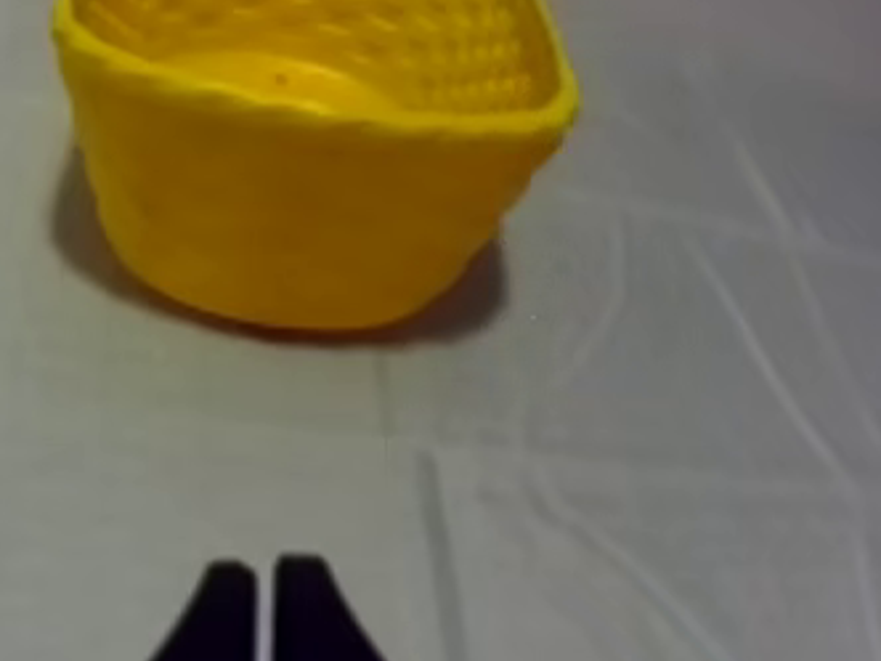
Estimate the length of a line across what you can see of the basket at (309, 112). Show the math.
Physical size ≈ 16.2 cm
Edge pixels: (72, 115), (574, 115)
Apparent size = 574 - 72 = 502 px
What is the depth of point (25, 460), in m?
0.314
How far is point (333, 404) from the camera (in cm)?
35.8
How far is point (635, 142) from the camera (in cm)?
53.4
